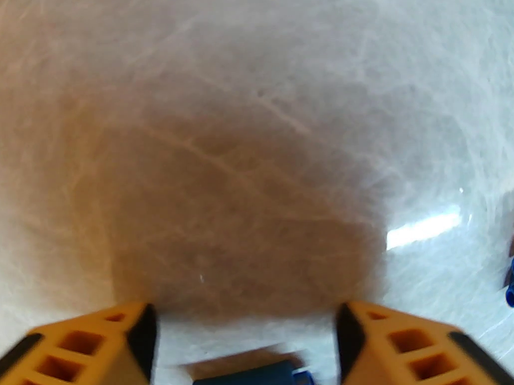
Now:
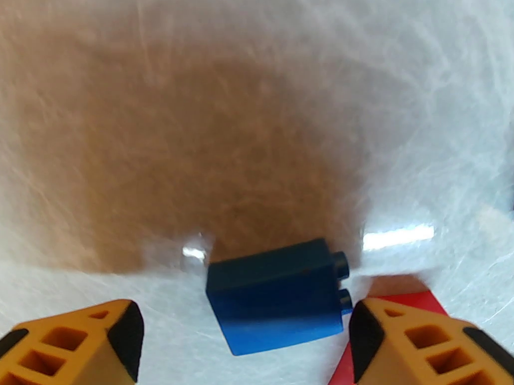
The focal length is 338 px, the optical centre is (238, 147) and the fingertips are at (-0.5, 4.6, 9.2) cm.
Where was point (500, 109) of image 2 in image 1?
[483, 208]
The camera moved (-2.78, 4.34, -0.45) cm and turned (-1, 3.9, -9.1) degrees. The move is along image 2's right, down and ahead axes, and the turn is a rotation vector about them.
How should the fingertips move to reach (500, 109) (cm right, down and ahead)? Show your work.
Match in image 1: (483, 208)
Lens distortion: too large to triangulate
Depth by eye ≈ 9.2 cm
Right of the camera ≈ 9.6 cm
Down from the camera ≈ -1.4 cm
Offset = (right, down, depth) - fingertips = (9.6, -1.4, 9.2) - (-0.5, 4.6, 9.2) = (10.1, -6.0, 0.0) cm
Is that point where the fingertips would close? no
